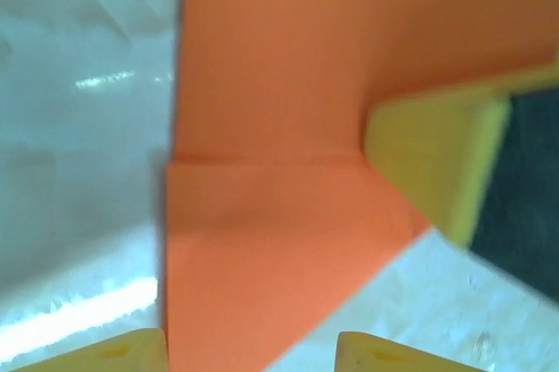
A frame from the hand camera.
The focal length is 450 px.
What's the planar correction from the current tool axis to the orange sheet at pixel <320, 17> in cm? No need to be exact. 2 centimetres right; 6 centimetres up
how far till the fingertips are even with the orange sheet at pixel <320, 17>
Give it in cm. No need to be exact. 7 centimetres
